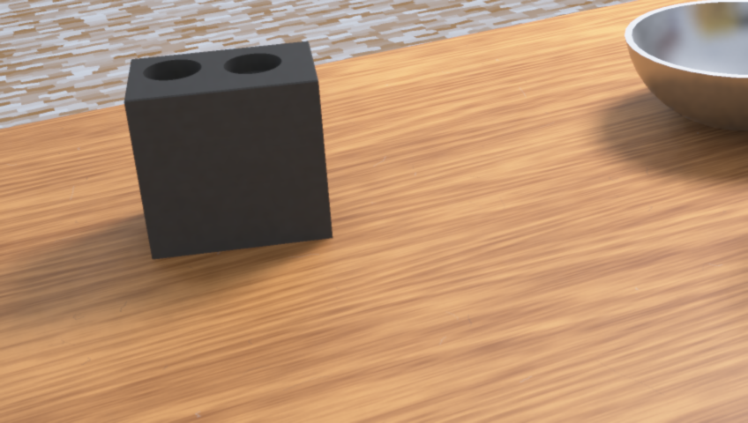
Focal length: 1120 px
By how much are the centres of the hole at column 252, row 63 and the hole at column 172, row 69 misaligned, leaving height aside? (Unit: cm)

3.0 cm

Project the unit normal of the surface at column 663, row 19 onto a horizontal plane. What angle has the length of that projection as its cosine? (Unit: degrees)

14°

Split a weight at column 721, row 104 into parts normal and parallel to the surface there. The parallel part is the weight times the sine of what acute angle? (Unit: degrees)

61°

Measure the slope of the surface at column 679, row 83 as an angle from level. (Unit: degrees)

72°

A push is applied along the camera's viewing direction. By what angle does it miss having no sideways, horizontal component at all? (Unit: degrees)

62°

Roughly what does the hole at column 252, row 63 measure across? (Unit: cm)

2.2 cm

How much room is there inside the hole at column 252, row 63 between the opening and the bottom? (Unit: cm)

0.7 cm

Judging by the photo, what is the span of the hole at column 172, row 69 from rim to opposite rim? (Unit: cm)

2.2 cm

